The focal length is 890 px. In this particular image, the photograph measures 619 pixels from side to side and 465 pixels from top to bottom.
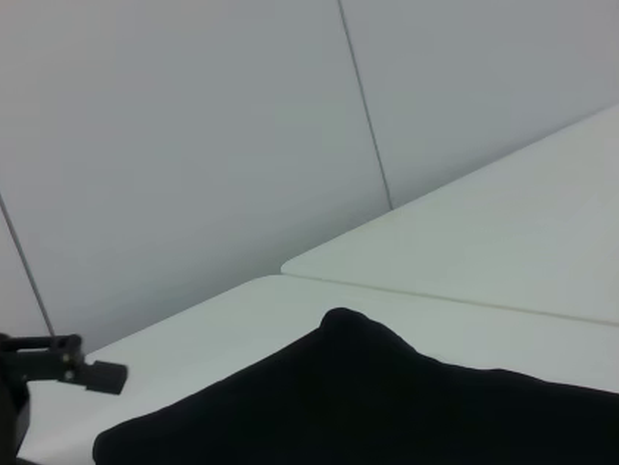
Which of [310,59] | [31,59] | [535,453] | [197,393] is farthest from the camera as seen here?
[310,59]

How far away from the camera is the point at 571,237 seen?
702 millimetres

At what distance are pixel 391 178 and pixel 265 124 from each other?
16.6 centimetres

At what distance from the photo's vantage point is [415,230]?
33.45 inches

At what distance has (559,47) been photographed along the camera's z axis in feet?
3.527

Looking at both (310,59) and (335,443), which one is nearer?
(335,443)

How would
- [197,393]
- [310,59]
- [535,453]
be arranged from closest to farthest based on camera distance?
[535,453] < [197,393] < [310,59]

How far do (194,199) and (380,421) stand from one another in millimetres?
446

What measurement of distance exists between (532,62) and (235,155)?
396 millimetres

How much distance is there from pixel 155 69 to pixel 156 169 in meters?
0.093

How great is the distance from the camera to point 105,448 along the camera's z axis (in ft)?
1.644

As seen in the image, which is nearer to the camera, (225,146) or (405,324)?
(405,324)

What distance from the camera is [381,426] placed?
0.460m

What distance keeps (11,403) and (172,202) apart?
1.395 ft

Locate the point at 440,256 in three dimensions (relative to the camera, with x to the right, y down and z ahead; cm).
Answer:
(10.9, 2.0, 74.8)

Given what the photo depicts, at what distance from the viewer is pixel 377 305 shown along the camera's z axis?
67.6 centimetres

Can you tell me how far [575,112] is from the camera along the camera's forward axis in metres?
1.100

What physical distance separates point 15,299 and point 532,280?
17.52 inches

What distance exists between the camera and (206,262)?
2.874 ft

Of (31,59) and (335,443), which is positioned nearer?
(335,443)

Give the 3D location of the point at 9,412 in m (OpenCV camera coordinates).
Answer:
(-0.151, 0.091, 0.445)

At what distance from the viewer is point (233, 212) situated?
2.909 ft

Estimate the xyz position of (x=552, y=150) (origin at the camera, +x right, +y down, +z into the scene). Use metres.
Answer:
(0.268, -0.090, 1.001)
